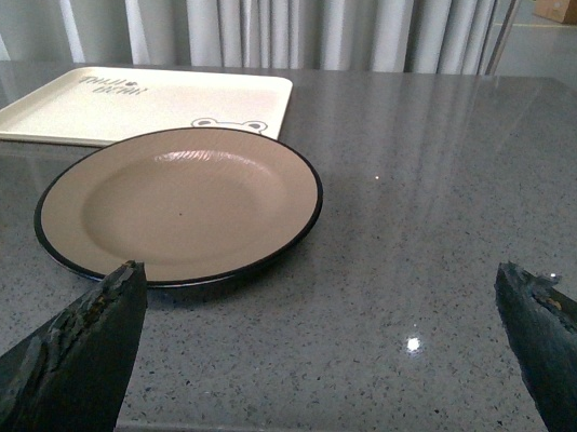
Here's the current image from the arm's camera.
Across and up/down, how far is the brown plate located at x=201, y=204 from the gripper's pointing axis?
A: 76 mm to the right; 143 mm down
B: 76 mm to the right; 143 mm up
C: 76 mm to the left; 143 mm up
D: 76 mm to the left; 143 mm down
D
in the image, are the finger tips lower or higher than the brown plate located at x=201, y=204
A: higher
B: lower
B
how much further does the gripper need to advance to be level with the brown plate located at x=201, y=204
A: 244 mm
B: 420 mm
A
